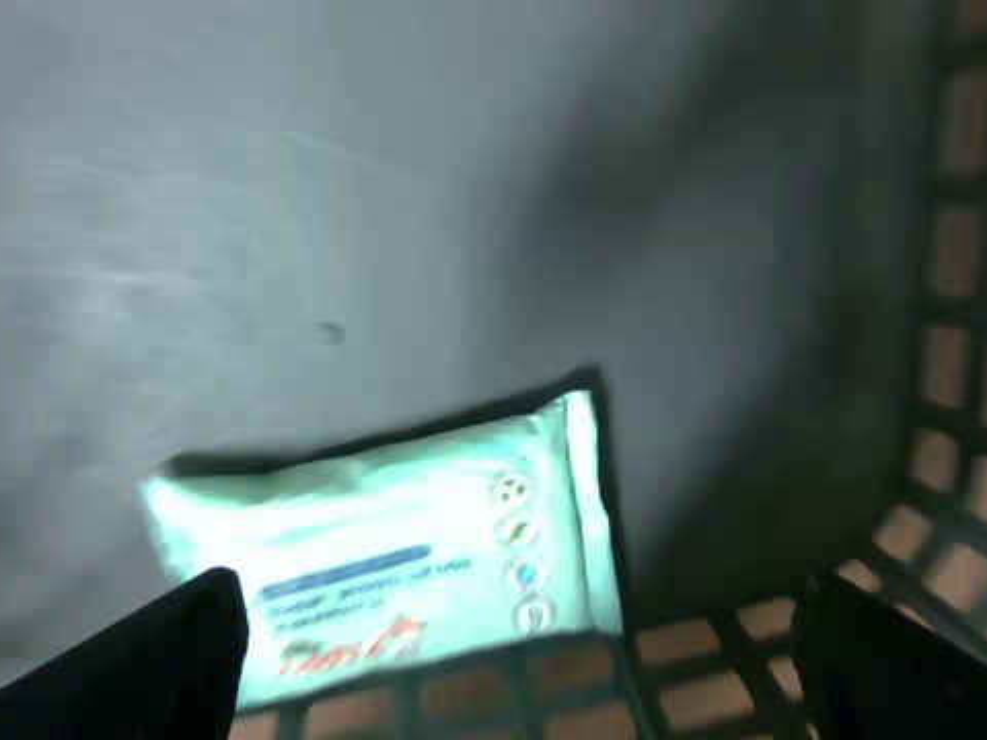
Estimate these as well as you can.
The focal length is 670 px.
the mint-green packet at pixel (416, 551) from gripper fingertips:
10.7 cm
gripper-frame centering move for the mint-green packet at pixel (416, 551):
2.8 cm left; 6.2 cm down
